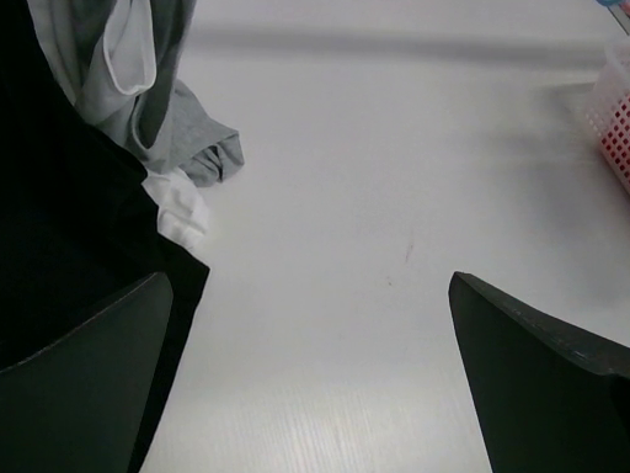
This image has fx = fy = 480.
Q1. Please determine whether the grey garment at pixel column 153, row 73 is closer to the camera than the spot at pixel column 490, row 306.
A1. No

Q2. Estimate depth: the spot at pixel column 92, row 266. Answer in centimetres.
A2. 36.3

Q3. the camera and the spot at pixel column 320, row 436 more than 30 cm apart?
A3. Yes

Q4. Camera distance of the spot at pixel column 578, row 309, in centimetres?
A4. 50.6

Q5. What's the z-distance of the spot at pixel column 224, row 325 from the camera, in centimetres?
A5. 41.1

Q6. What's the straight distance from the spot at pixel column 92, row 266 over to the grey garment at pixel column 153, row 73, in centimetres?
A6. 15.4

Q7. I want to know how far the spot at pixel column 174, row 362 is from the camera. Answer in centimetres.
A7. 38.2

